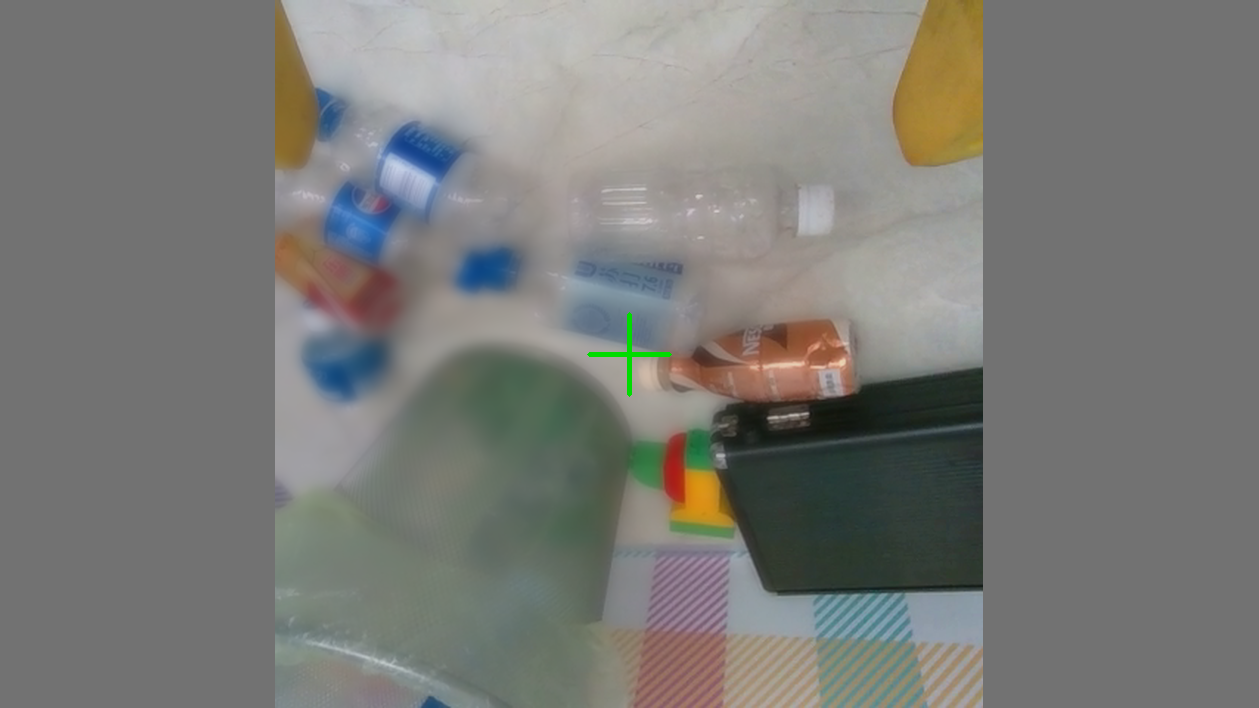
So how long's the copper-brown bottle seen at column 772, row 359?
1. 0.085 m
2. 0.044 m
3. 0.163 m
3.
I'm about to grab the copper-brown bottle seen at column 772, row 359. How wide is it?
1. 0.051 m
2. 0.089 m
1.
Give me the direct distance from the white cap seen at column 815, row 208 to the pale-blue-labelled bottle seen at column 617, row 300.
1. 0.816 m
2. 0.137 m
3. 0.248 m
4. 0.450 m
2.
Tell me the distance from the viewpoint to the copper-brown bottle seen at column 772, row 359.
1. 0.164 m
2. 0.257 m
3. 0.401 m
3.
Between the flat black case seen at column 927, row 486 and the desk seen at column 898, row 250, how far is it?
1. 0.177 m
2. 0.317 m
1.
